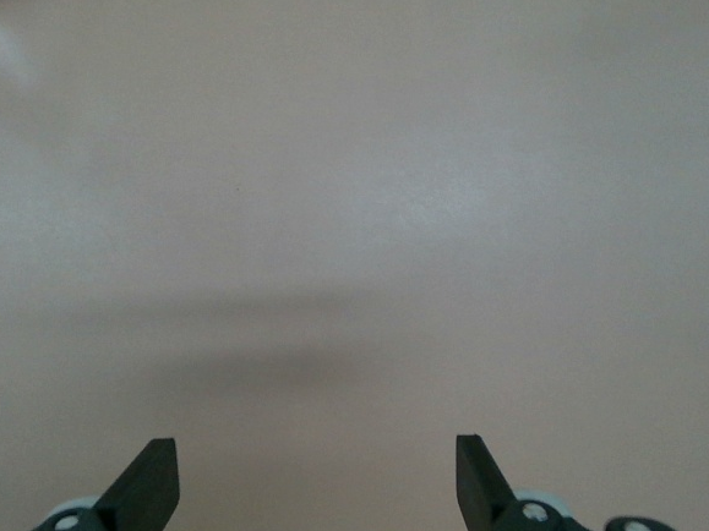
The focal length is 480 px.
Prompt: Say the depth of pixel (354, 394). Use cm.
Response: 61.6 cm

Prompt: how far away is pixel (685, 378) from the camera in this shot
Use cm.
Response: 60.5 cm

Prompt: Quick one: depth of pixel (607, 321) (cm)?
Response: 60.4 cm

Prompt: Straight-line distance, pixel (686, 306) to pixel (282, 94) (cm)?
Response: 58.0 cm

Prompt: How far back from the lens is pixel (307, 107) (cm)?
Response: 60.2 cm

